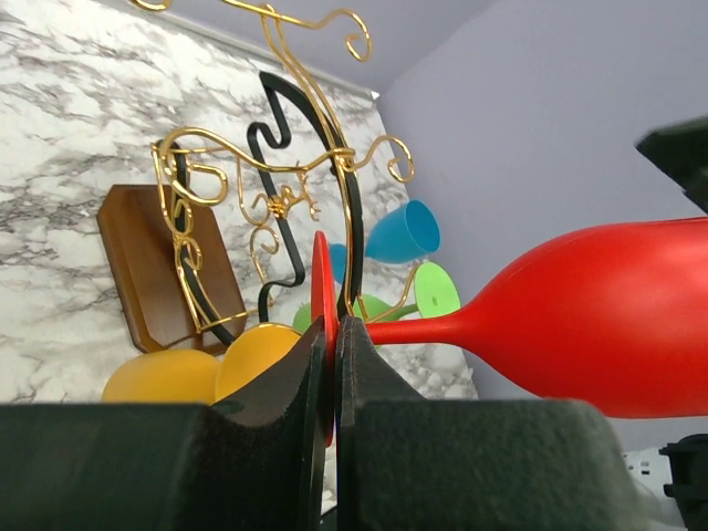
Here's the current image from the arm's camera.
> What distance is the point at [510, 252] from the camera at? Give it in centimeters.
84.9
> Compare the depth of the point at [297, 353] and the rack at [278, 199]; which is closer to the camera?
point at [297, 353]
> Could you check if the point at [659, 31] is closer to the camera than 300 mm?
Nope.
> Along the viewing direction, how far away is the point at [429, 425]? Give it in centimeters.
3.3
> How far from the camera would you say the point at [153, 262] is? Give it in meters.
0.473
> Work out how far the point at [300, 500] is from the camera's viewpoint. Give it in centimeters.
6.5
